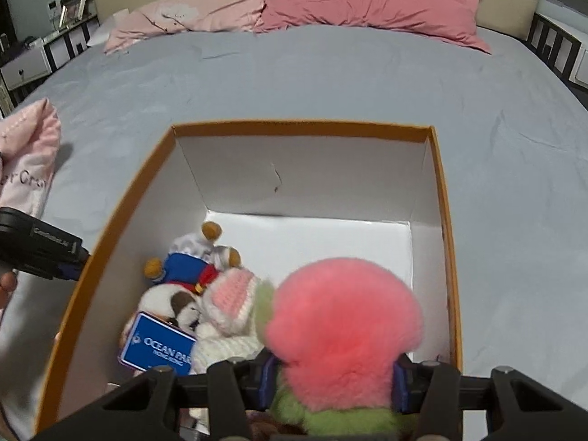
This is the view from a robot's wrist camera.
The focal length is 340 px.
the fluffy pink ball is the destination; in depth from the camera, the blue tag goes closer
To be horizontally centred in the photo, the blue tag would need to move right.
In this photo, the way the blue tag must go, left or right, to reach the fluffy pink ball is right.
